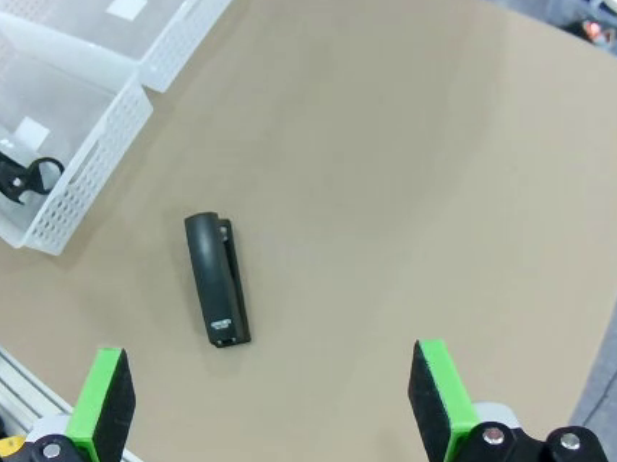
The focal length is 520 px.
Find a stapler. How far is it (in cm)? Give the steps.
Position in the image: (214, 280)
Endpoints: (206, 213), (228, 345)
Span in pixels = sqrt((228 - 206)^2 + (345 - 213)^2) = 134 px
Actual span: about 11.6 cm
Distance = focal length * actual span / span in pixels = 520 * 11.6 / 134 = 45.0 cm
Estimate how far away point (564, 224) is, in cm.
43.3
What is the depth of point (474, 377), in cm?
40.7
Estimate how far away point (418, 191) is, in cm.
47.4
